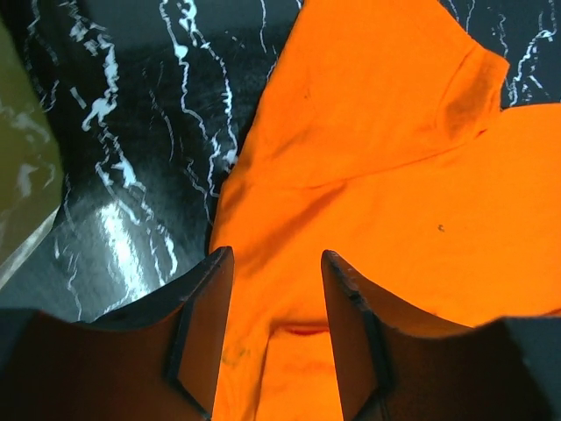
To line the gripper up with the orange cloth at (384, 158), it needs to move 8 cm right.
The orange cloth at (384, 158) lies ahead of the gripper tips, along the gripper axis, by 12 cm.
